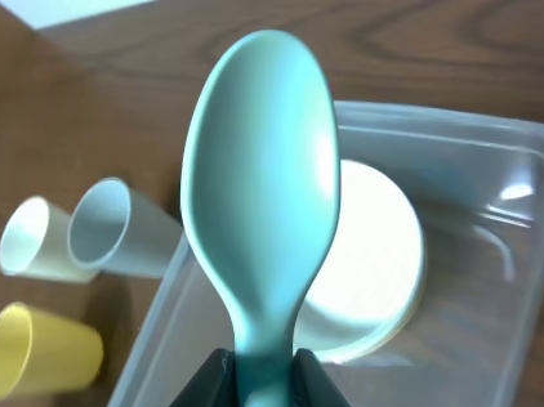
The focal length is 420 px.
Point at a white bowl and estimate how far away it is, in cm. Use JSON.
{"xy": [361, 298], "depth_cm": 26.7}
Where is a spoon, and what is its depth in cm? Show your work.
Location: (261, 161)
Edge pixels: (191, 247), (329, 247)
Size in the image = 329 − 191 = 138 px
Real size ≈ 3.1 cm
Depth = focal length × real size ÷ size in the image = 420 × 3.1 ÷ 138 = 9.4 cm
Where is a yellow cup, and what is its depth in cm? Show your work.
Location: (40, 358)
Edge pixels: (41, 311), (41, 393)
Size in the image = 393 − 311 = 82 px
Real size ≈ 6.8 cm
Depth = focal length × real size ÷ size in the image = 420 × 6.8 ÷ 82 = 34.8 cm
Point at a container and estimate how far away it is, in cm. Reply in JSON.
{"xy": [482, 169], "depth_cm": 20.5}
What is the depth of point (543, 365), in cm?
22.4
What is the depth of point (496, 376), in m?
0.232
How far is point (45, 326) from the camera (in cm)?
35.3
